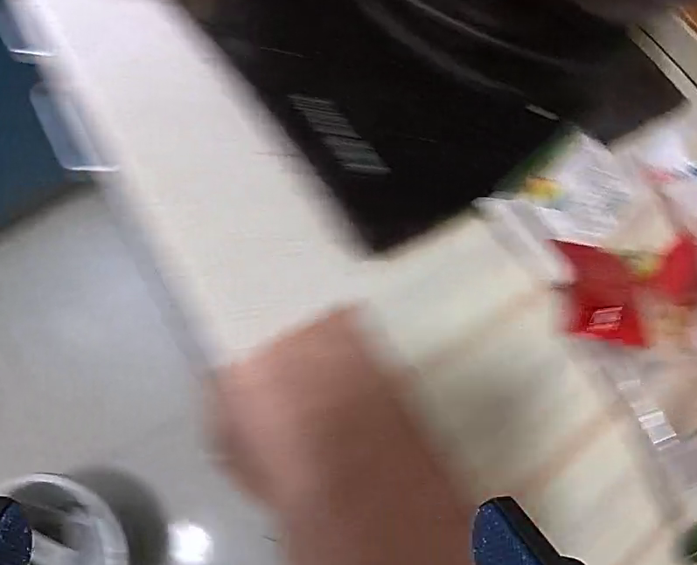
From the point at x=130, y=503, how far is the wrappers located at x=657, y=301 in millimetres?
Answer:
Just about 942 mm.
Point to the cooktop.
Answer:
x=386, y=100
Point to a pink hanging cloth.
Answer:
I don't see the pink hanging cloth anywhere in the frame.
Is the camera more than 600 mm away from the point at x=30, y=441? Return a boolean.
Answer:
true
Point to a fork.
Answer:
I don't see a fork.
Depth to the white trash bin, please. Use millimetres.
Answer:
It's roughly 726 mm from the lens.
